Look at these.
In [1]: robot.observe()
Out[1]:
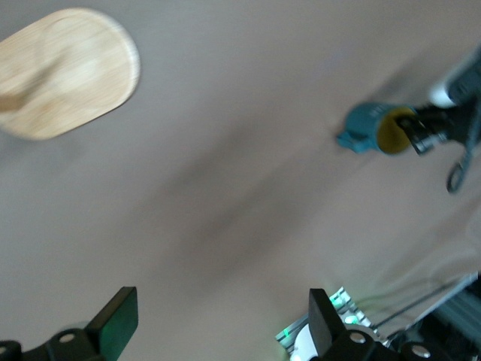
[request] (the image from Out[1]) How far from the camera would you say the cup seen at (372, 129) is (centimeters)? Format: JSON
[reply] {"answer_cm": 45.0}
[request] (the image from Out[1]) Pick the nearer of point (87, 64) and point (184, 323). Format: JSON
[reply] {"answer": "point (87, 64)"}
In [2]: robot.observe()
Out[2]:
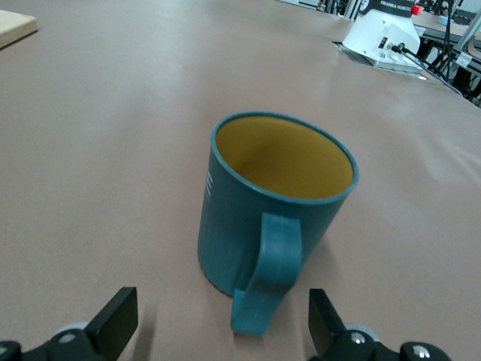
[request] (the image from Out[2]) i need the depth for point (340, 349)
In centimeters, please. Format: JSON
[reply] {"answer_cm": 9.7}
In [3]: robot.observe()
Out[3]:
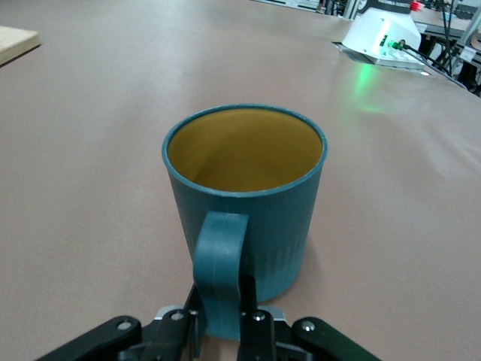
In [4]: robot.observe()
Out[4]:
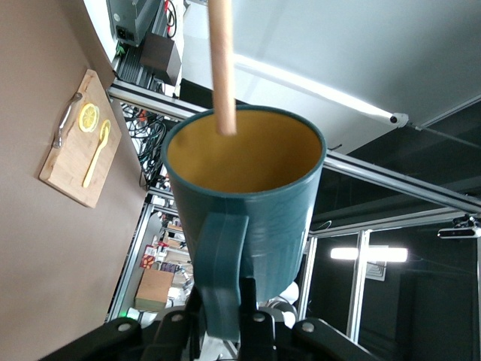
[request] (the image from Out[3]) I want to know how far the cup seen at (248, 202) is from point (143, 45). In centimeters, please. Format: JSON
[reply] {"answer_cm": 55.6}
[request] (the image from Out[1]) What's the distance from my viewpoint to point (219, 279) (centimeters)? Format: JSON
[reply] {"answer_cm": 58.4}
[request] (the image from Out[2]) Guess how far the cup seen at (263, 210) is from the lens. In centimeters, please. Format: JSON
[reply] {"answer_cm": 12.9}
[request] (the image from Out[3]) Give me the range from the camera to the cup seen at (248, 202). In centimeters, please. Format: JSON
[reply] {"answer_cm": 11.5}
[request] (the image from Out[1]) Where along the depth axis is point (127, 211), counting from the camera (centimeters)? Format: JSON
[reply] {"answer_cm": 49.5}
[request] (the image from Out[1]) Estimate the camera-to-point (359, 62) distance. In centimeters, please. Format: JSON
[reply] {"answer_cm": 50.2}
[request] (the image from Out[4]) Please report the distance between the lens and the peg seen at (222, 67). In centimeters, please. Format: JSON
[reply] {"answer_cm": 12.6}
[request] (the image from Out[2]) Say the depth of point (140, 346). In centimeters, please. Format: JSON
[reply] {"answer_cm": 15.3}
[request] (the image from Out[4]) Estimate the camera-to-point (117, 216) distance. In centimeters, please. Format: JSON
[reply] {"answer_cm": 124.4}
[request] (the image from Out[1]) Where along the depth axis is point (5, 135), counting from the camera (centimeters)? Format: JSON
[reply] {"answer_cm": 41.7}
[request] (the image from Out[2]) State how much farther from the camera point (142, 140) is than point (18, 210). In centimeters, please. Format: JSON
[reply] {"answer_cm": 9.2}
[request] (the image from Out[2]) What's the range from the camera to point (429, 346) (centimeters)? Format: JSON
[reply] {"answer_cm": 9.5}
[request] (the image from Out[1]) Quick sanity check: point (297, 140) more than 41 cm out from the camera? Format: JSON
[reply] {"answer": true}
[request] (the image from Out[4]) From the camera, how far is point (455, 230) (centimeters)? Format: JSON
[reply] {"answer_cm": 90.5}
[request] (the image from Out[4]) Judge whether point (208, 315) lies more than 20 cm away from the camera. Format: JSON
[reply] {"answer": false}
